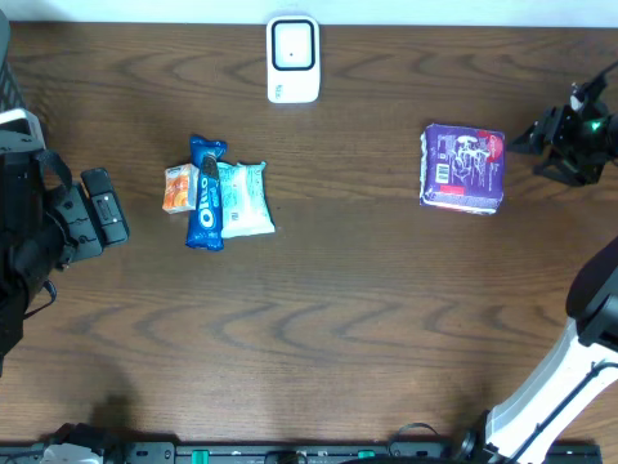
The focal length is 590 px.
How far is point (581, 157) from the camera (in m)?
0.752
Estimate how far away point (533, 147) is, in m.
0.774
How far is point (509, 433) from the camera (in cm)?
65.7
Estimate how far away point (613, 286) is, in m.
0.519
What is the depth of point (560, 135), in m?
0.757
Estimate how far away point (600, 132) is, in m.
0.721
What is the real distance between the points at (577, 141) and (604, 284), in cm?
29.3
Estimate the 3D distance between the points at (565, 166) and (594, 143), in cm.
5.4
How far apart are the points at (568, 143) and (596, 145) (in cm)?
3.8
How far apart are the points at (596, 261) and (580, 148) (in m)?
0.246
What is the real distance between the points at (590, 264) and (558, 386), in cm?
13.0
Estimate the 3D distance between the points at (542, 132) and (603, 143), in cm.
7.7
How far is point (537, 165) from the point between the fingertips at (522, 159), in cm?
2.7
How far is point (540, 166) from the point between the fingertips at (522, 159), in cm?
2.8
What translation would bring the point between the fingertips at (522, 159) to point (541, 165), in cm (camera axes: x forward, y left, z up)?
-0.3, -2.7, -1.0
